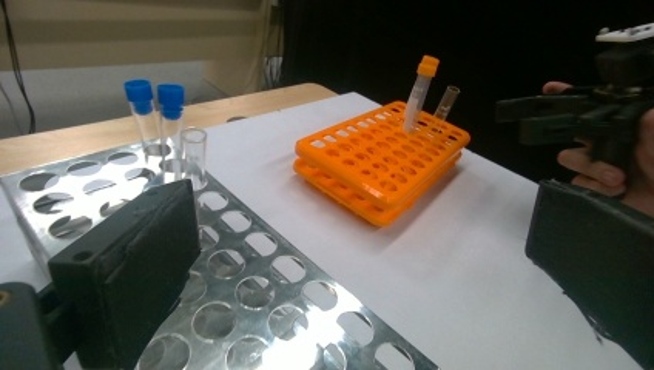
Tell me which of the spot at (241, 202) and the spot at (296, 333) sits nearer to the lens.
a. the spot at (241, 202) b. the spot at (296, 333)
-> b. the spot at (296, 333)
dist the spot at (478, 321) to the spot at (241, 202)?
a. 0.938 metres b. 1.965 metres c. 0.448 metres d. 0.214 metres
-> d. 0.214 metres
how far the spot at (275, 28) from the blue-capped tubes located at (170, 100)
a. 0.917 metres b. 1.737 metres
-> b. 1.737 metres
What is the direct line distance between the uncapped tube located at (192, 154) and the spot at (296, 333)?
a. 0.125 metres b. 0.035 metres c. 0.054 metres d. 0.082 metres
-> a. 0.125 metres
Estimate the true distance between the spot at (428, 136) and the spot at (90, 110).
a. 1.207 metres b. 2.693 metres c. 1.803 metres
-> c. 1.803 metres
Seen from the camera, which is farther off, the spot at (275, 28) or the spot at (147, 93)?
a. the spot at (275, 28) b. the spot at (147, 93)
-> a. the spot at (275, 28)
